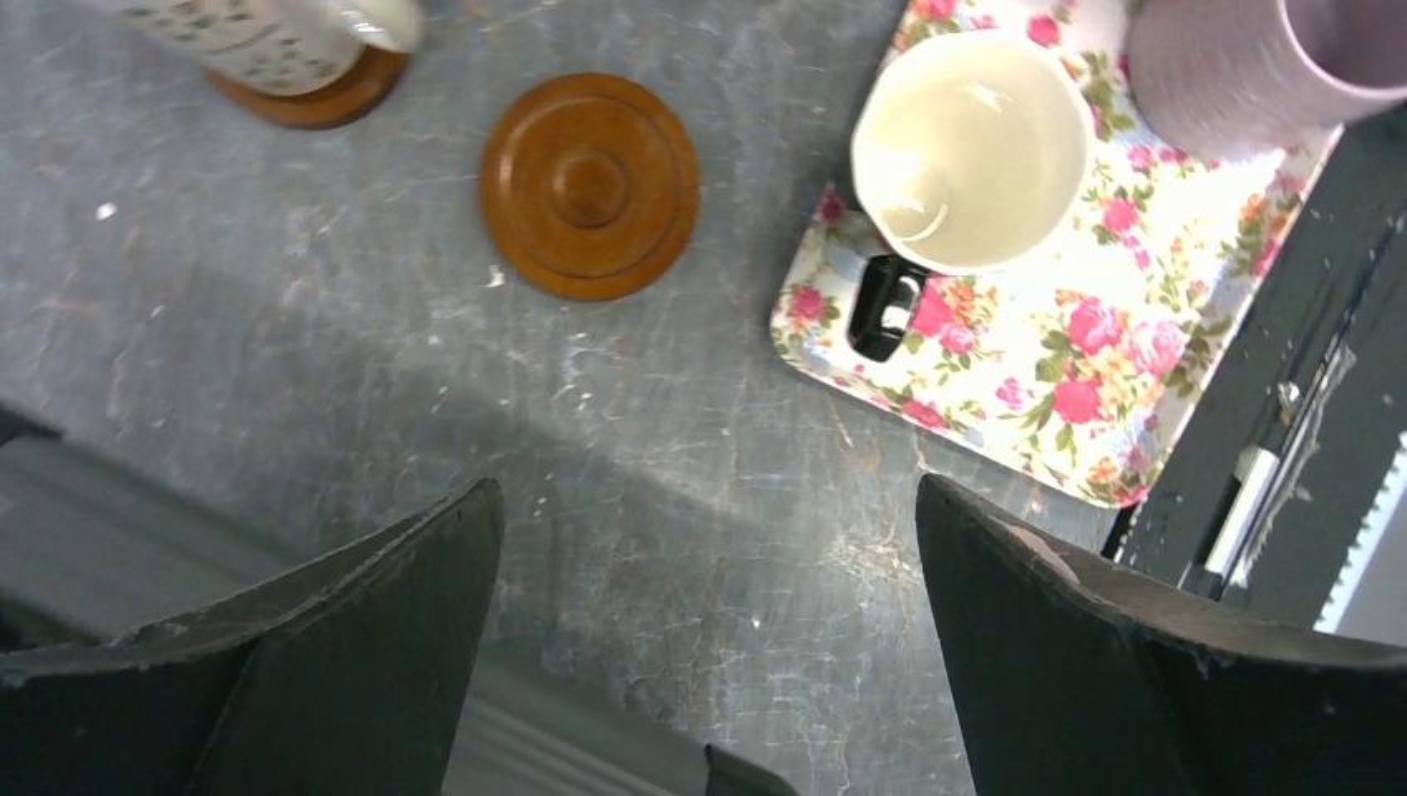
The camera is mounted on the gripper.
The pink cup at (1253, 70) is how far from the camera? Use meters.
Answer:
0.283 m
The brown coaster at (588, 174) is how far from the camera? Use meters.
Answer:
0.355 m
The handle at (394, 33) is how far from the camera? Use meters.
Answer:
0.287 m
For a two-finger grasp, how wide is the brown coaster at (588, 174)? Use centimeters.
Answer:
10.6 cm
